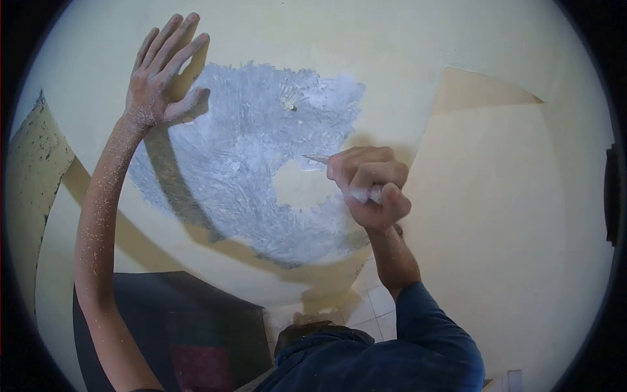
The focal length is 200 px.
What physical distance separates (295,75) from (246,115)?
0.095m

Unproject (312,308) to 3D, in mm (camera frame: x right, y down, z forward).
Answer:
(-18, 1090, 1705)

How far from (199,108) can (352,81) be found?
0.231m

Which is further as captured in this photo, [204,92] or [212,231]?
[212,231]

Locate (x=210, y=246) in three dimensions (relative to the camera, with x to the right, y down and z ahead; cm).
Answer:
(-32.5, 16.0, 55.7)

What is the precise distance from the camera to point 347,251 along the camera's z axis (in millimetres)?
818

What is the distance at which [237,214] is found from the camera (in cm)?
46.1

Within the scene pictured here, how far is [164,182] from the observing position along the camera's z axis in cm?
32.5

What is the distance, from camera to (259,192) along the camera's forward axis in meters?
0.414

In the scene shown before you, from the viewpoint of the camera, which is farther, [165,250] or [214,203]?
[165,250]

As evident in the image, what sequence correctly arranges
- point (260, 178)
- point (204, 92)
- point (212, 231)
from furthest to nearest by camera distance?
point (212, 231)
point (260, 178)
point (204, 92)

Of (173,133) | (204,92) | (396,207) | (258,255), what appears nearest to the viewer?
(396,207)

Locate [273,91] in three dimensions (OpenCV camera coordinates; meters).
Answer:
(-0.057, -0.147, 0.253)

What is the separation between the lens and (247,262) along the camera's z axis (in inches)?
28.35

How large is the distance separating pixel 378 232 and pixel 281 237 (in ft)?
1.247

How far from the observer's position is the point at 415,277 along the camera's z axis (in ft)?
1.047

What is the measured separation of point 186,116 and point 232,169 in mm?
136

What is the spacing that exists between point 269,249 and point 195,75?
0.555m

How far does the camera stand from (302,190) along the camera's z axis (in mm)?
440

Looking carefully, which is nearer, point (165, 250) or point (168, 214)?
point (168, 214)

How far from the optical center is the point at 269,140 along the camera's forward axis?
32.0 cm

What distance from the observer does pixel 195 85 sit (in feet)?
0.689

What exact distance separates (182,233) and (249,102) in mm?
431
